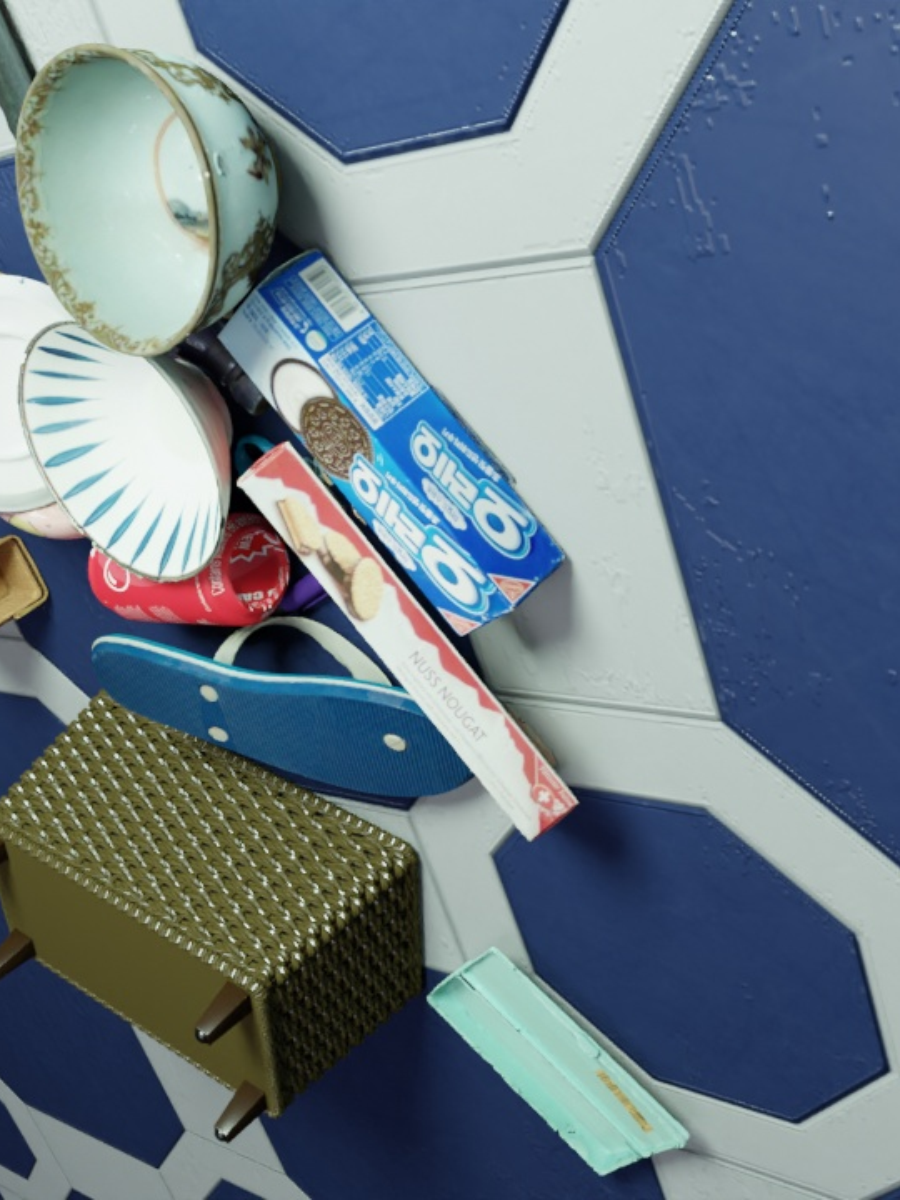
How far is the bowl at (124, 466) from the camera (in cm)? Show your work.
Edge pixels: (43, 330), (194, 575)
Actual size ≈ 18.1 cm
Size in pixels = √((194 − 43)² + (575 − 330)²) = 288 px
Focal length ≈ 1530 px
Depth = focal length × actual size ÷ size in pixels = 1530 × 18.1 ÷ 288 = 96.2 cm
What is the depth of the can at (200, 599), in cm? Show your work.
Edge pixels: (98, 600), (289, 554)
Actual size ≈ 13.3 cm
Size in pixels = √((289 − 98)² + (600 − 554)²) = 196 px
Depth = focal length × actual size ÷ size in pixels = 1530 × 13.3 ÷ 196 = 103.8 cm
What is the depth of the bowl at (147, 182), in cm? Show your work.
Edge pixels: (145, 51), (145, 356)
Actual size ≈ 16.4 cm
Size in pixels = 356 − 51 = 305 px
Depth = focal length × actual size ÷ size in pixels = 1530 × 16.4 ÷ 305 = 82.3 cm
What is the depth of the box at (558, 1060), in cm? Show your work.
Edge pixels: (459, 968), (649, 1158)
Actual size ≈ 19.6 cm
Size in pixels = √((649 − 459)² + (1158 − 968)²) = 269 px
Depth = focal length × actual size ÷ size in pixels = 1530 × 19.6 ÷ 269 = 111.5 cm
